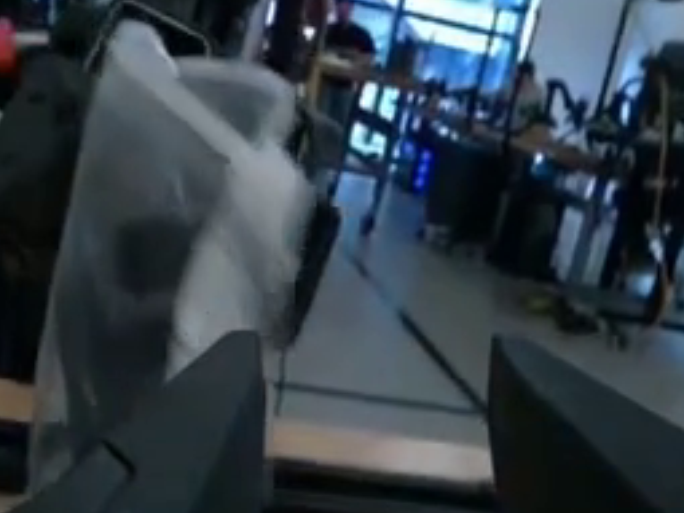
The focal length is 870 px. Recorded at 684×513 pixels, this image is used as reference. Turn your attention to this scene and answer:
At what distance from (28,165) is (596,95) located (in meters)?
5.345

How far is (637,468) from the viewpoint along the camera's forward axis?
71mm

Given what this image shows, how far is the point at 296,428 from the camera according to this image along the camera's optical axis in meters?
0.816

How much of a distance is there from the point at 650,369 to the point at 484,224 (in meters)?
1.427

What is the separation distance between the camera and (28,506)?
2.49 inches

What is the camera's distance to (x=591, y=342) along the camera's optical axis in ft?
13.286

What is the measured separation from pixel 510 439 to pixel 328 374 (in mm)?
2963

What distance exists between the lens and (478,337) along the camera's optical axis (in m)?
3.773

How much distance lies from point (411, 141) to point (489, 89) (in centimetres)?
55.7

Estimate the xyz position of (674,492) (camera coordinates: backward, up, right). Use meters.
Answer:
(-0.067, -0.018, 0.025)

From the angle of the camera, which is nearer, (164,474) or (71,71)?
(164,474)

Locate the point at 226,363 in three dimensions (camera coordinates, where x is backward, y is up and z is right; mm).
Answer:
(-95, -12, -13)

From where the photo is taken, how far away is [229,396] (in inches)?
3.34

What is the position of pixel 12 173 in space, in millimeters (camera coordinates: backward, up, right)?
(-282, 28, -110)

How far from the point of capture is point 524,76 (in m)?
5.156

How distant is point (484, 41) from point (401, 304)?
2.004 metres

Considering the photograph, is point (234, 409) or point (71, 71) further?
point (71, 71)

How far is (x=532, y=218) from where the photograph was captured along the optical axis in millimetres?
4814

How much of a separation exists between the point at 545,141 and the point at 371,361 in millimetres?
2013

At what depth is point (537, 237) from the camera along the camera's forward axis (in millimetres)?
4802
